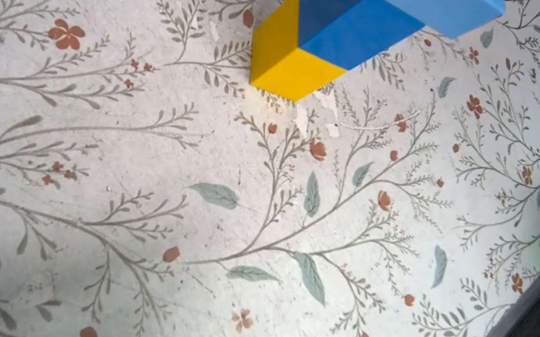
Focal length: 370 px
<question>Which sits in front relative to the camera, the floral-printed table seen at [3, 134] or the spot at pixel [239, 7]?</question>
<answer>floral-printed table seen at [3, 134]</answer>
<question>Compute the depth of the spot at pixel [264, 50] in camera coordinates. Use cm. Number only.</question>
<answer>20.1</answer>
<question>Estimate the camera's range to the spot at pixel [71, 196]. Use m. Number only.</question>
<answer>0.136</answer>
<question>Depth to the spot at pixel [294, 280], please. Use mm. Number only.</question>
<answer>197</answer>
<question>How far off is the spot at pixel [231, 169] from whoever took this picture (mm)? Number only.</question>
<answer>186</answer>
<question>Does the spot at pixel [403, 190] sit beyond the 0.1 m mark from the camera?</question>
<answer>yes</answer>
